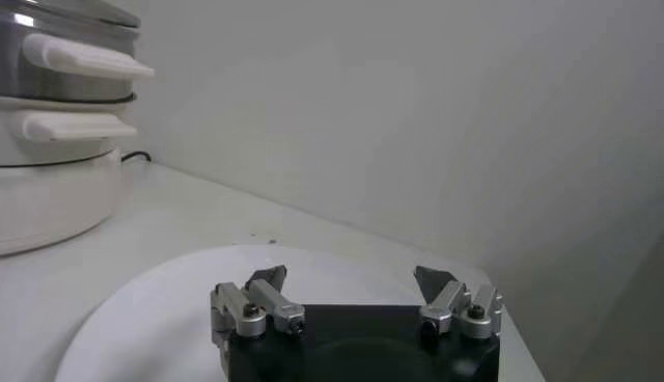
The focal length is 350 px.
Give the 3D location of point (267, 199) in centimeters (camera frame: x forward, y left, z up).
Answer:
(61.6, 12.3, -0.8)

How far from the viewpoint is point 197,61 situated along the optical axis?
594 mm

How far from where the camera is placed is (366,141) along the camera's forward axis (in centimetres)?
56.6

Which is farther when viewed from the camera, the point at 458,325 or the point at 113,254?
the point at 113,254

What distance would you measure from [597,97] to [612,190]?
0.142 m

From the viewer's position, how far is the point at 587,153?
50.7 centimetres

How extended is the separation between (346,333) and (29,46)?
30.7 cm

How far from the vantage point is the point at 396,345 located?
0.139 meters

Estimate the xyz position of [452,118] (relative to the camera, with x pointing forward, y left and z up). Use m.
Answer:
(0.533, -0.182, 0.118)

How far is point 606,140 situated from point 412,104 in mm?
286

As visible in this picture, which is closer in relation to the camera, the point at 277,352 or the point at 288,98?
the point at 277,352

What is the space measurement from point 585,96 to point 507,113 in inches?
4.14

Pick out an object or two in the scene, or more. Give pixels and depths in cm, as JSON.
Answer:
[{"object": "steamer", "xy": [52, 73], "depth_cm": 27.6}, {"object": "plate", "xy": [136, 322], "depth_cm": 25.4}]

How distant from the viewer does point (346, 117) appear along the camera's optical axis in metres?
0.564

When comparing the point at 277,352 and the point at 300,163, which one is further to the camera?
the point at 300,163

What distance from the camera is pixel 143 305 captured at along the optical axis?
0.268 metres

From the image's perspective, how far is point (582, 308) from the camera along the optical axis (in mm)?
567

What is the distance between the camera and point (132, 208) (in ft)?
1.489
